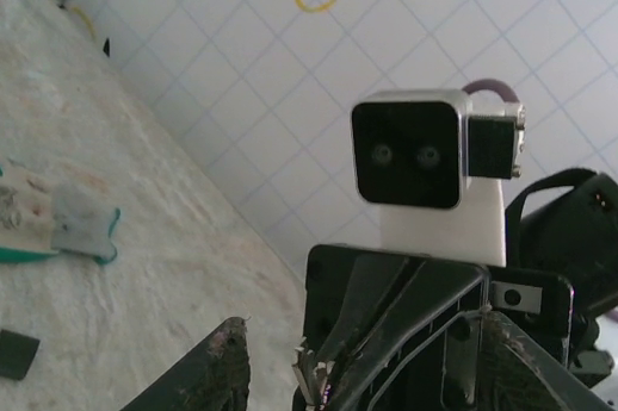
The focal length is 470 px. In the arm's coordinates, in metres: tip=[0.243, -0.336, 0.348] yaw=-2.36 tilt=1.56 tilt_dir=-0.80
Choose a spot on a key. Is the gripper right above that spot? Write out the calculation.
Key: at (306, 388)
Going straight down, the gripper lands at: (292, 387)
Error right in the image: about 0.004 m
Error up in the image: about 0.001 m
Image right, in the arm's axes = (cos(yaw), sin(yaw)) = (cos(-2.36), sin(-2.36)) = (-0.710, -0.704)
Image up, in the arm's axes = (-sin(yaw), cos(yaw)) = (0.704, -0.710)
Move = error right * image right + error up * image up = 0.004 * (-0.710, -0.704) + 0.001 * (0.704, -0.710) = (-0.002, -0.004) m
Target = tip + move = (0.243, -0.336) + (-0.002, -0.004) = (0.241, -0.340) m
Distance to move = sqrt((-0.002)^2 + (-0.004)^2) = 0.004 m
Lined up (within 0.02 m)? 0.004 < 0.02, so yes
